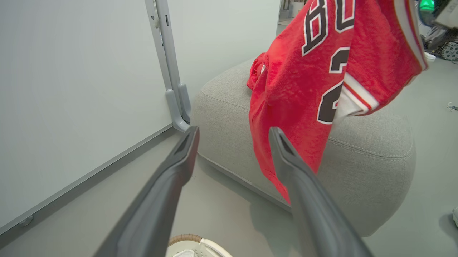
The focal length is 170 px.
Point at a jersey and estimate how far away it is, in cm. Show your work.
Position in the image: (297, 89)
Opposite edges: (282, 31), (364, 115)
Span in pixels = sqrt((364 - 282)^2 + (115 - 31)^2) = 117 px
Physical span: about 14.3 cm
Distance from the camera = focal length * physical span / span in pixels = 170 * 14.3 / 117 = 20.8 cm
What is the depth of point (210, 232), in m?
0.492
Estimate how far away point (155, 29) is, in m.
0.592
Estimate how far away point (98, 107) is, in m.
0.521
